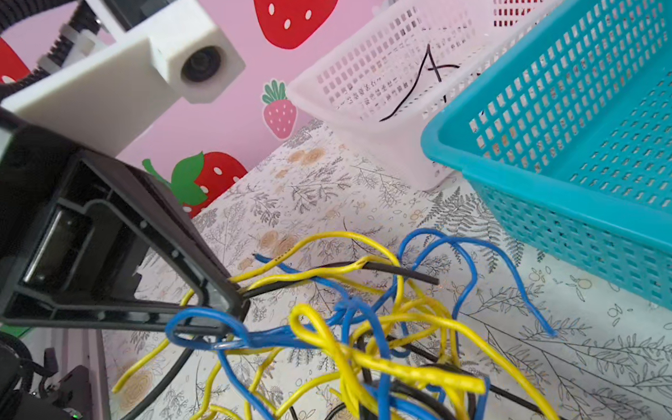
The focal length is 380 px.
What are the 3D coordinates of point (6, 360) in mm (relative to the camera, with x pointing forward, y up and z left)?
(357, -123, 279)

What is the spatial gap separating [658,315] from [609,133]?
0.589 ft

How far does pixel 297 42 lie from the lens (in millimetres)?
720

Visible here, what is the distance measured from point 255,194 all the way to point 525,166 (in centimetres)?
39.8

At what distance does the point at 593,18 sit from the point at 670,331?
251mm

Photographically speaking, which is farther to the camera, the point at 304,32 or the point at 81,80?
the point at 304,32

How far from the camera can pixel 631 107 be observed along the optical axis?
0.331 m

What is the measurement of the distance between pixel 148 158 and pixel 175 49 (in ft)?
1.769

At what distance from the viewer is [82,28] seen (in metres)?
0.186

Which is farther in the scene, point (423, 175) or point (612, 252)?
point (423, 175)

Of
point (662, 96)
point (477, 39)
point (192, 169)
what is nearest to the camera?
point (662, 96)

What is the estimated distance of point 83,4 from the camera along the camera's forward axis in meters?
0.187

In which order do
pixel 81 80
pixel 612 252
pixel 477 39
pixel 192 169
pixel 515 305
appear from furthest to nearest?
1. pixel 192 169
2. pixel 477 39
3. pixel 515 305
4. pixel 612 252
5. pixel 81 80

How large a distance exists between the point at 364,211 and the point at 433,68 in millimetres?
261

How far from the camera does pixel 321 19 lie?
2.397 feet

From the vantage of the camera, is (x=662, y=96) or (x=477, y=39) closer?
(x=662, y=96)

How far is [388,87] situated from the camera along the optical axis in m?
0.556

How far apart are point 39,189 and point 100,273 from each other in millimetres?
38

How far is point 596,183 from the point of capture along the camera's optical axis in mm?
293

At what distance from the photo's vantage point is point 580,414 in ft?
0.628

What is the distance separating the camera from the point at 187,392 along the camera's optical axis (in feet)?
1.198

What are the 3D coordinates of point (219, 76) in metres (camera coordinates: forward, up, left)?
(0.191, 0.057, 0.052)

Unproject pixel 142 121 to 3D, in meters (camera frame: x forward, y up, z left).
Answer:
(0.194, 0.038, 0.088)
